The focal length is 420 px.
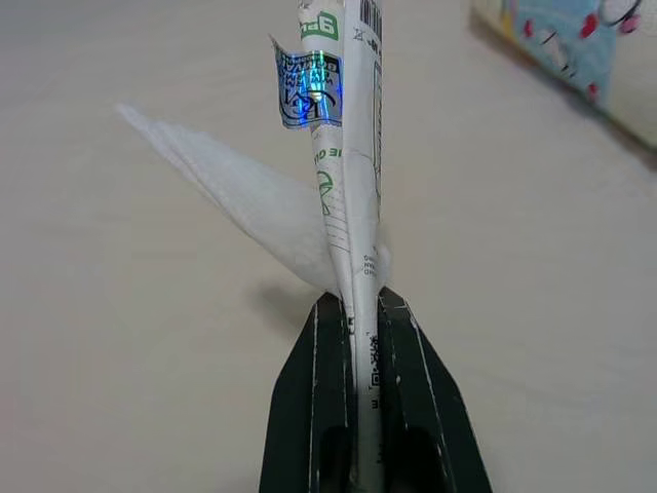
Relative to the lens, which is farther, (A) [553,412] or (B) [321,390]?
(A) [553,412]

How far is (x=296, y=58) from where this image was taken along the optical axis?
0.119 metres

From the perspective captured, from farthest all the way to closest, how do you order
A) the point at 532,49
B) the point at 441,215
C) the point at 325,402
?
the point at 532,49, the point at 441,215, the point at 325,402

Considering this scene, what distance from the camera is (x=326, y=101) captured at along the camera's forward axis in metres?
0.114

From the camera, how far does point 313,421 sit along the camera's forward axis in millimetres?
64

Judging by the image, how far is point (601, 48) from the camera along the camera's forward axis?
0.305 meters

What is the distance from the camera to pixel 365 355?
0.079m

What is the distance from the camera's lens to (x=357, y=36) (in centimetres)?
12.1

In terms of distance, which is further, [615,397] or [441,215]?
[441,215]

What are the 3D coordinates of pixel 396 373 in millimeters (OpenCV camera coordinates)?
(11, 22, 71)

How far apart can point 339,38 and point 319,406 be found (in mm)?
101

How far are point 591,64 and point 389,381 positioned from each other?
1.145ft

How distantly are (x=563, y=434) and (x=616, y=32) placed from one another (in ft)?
0.920

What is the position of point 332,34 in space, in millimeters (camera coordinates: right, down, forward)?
(0, -61, 119)

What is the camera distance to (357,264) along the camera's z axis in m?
0.090

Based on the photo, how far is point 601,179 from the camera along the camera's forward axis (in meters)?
0.282
